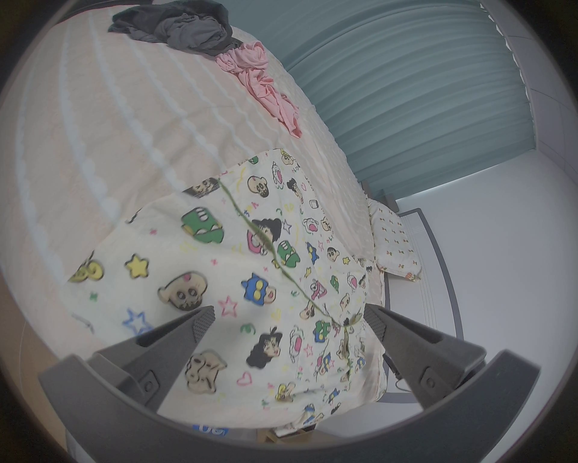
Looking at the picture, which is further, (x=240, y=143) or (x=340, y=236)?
(x=340, y=236)

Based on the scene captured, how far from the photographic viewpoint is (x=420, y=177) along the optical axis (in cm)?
129.1

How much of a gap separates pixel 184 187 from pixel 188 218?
6.0cm

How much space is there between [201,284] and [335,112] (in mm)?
1568

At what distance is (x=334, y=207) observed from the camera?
1.658 ft

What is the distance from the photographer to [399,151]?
1190mm

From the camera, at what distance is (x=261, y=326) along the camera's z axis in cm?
18.4

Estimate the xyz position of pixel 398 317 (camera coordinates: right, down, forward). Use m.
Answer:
(0.055, 0.042, 0.061)

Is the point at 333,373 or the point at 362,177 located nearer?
the point at 333,373

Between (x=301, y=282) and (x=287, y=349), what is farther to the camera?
(x=301, y=282)

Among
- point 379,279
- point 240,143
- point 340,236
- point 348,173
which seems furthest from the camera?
point 348,173

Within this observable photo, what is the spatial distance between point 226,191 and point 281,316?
197mm

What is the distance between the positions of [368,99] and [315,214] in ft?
4.478

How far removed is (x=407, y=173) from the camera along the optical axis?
1323 mm

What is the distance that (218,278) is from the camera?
165mm

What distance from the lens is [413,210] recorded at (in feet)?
4.076

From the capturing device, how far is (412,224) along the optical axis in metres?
1.149

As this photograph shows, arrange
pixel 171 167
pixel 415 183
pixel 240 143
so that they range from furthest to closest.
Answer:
pixel 415 183
pixel 240 143
pixel 171 167

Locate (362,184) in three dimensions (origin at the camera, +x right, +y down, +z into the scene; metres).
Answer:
(0.805, -0.507, 1.555)

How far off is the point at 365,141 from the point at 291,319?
62.41 inches

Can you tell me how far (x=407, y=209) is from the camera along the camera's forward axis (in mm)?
1338

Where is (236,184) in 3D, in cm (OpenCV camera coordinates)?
(-7.6, -6.9, 21.5)

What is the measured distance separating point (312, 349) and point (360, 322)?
25.4 cm
